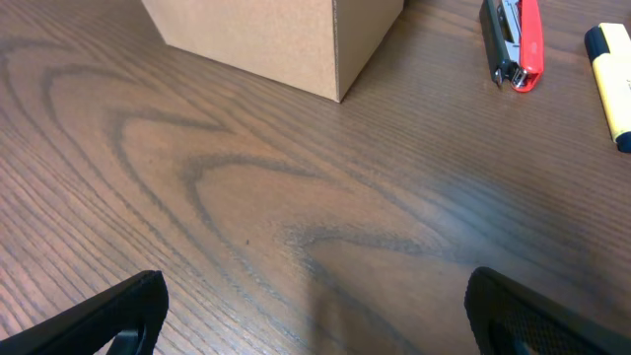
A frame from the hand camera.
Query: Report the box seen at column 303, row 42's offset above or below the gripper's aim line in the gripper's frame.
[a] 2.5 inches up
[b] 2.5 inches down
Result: a
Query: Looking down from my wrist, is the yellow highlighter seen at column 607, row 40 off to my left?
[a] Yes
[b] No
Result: b
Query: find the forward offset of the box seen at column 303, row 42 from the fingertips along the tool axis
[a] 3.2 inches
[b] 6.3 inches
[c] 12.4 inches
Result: b
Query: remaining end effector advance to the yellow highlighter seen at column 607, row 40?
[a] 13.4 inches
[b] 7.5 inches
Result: b
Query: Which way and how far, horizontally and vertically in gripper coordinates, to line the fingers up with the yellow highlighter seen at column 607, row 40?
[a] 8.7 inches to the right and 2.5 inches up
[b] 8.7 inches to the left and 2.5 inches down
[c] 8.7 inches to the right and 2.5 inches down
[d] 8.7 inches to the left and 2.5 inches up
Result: a
